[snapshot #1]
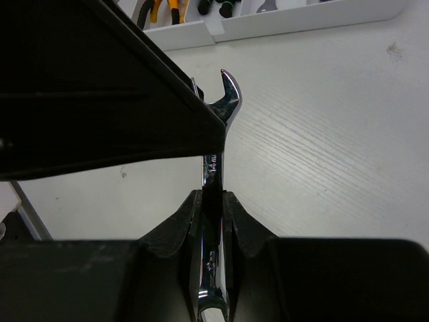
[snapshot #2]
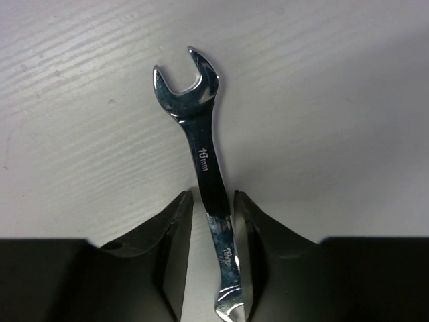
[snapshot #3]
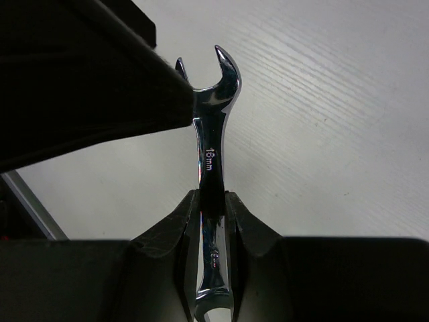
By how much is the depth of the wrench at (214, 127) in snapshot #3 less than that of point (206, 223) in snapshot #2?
0.020 m
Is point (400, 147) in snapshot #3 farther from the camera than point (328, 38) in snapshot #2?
yes
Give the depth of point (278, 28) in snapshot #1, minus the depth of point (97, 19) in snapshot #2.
0.206 m
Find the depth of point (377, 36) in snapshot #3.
0.204 m
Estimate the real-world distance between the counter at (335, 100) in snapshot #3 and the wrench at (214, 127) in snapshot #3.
0.130 m
